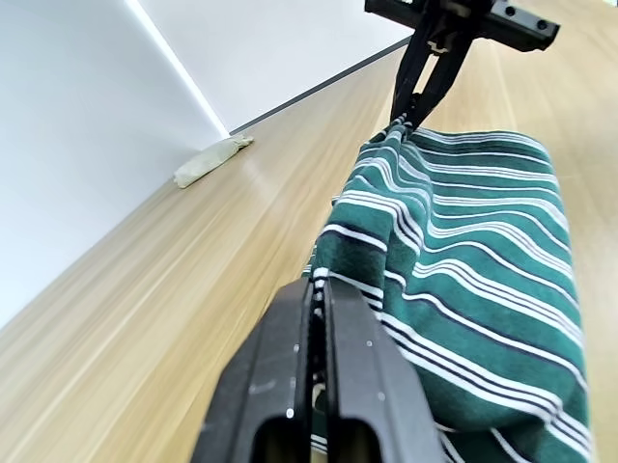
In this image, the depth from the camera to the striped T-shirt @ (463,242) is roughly 14.1cm.
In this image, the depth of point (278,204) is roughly 39.0cm.
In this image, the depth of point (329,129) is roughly 52.4cm.
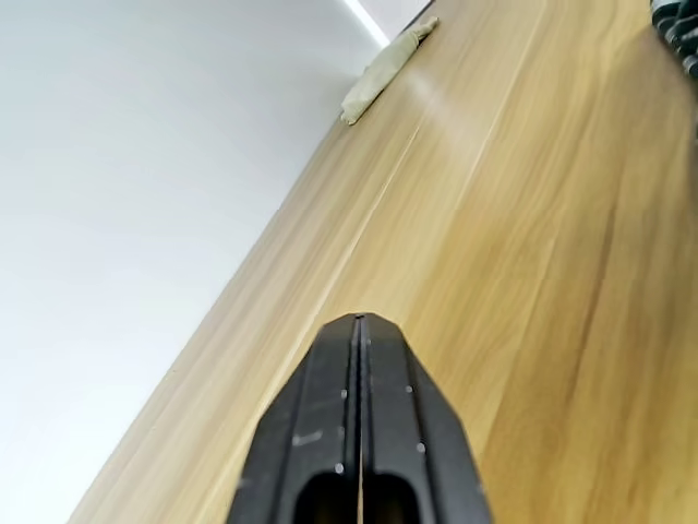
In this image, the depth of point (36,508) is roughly 46.0cm.
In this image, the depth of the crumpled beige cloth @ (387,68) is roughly 61.8cm.
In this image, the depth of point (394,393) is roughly 6.2cm.
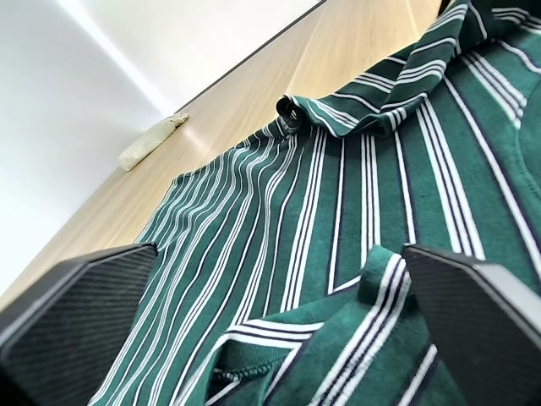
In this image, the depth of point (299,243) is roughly 16.4cm.
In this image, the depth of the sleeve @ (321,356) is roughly 10.6cm.
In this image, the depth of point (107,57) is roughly 79.5cm.
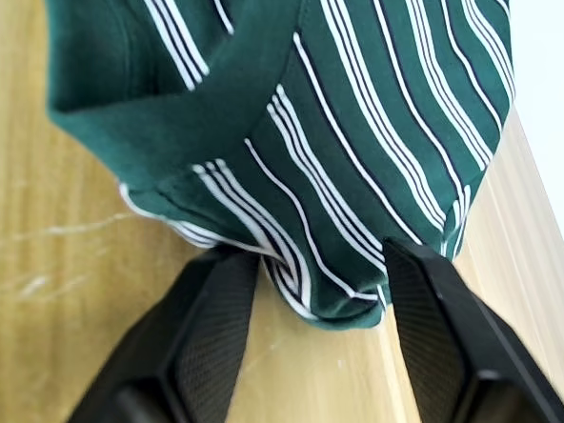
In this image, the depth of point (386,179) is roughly 14.0cm.
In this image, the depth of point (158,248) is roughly 8.7cm.
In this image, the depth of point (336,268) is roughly 11.4cm.
